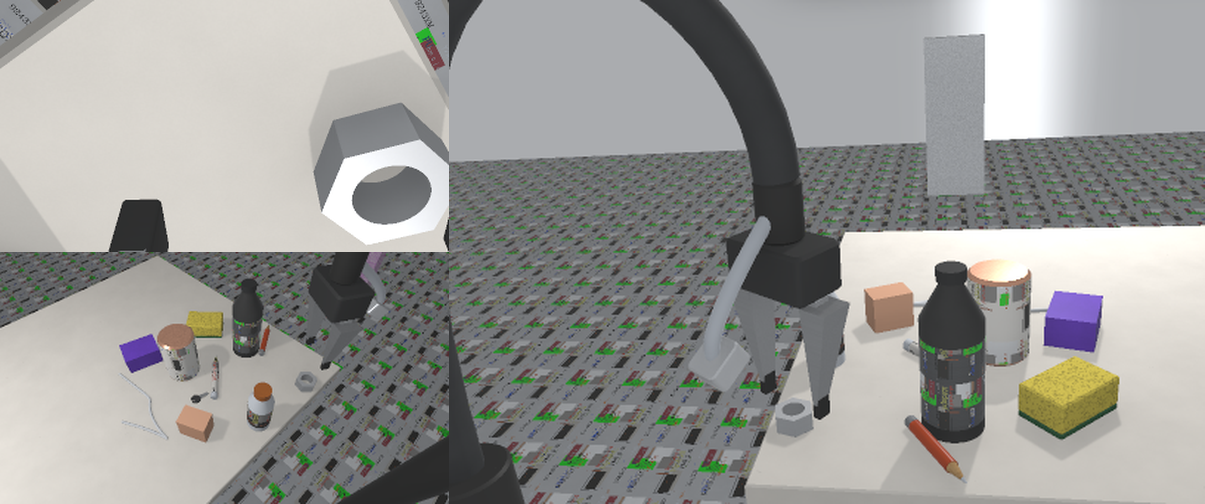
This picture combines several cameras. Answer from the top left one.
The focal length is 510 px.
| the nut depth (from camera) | 6.9 in |
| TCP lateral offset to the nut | Right by 1.5 in |
